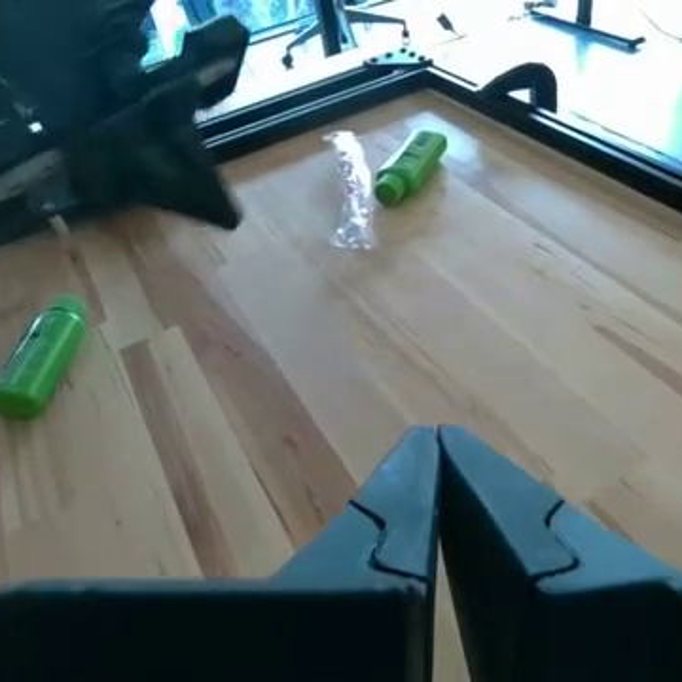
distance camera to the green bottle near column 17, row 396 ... 15 inches
